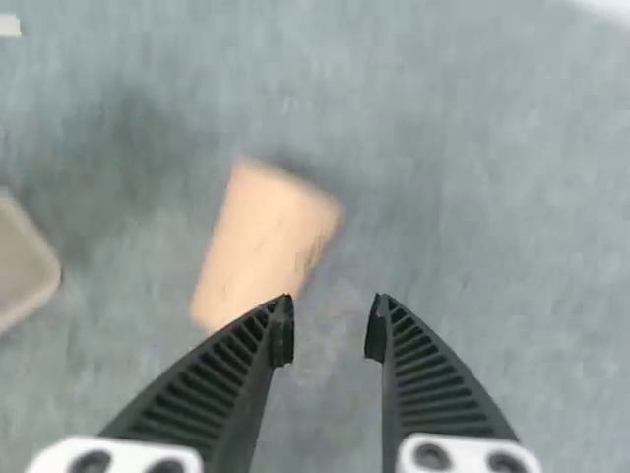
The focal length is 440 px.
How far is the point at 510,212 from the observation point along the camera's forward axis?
1.146 feet

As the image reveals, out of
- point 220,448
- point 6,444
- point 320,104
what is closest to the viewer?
point 220,448

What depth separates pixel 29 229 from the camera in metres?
0.266

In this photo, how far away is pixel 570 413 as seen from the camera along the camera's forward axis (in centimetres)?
34.4

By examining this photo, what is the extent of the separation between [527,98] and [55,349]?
38.5 cm

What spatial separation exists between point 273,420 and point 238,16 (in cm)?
27.6

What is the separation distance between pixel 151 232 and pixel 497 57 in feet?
0.981

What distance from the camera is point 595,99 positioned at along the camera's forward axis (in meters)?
0.380

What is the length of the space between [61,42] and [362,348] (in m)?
0.281

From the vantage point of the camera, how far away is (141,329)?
0.276 m

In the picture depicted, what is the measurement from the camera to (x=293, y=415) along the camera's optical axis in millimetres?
293

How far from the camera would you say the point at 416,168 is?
1.095 ft

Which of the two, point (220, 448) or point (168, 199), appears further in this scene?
point (168, 199)

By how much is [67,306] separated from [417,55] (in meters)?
0.300

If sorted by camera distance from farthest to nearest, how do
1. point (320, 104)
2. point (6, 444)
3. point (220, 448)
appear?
point (320, 104), point (6, 444), point (220, 448)

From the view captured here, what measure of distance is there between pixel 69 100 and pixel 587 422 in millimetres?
438

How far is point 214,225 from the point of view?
0.294m

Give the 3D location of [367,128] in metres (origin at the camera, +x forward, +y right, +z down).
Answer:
(0.327, 0.032, -0.080)

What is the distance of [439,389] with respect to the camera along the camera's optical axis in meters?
0.094

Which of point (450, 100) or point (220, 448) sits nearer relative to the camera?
point (220, 448)

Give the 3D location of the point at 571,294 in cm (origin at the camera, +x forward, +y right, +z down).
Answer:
(35.5, 19.7, 4.5)

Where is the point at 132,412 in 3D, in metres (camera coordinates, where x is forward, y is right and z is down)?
(0.084, -0.036, 0.033)

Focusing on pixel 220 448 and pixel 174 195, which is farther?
pixel 174 195
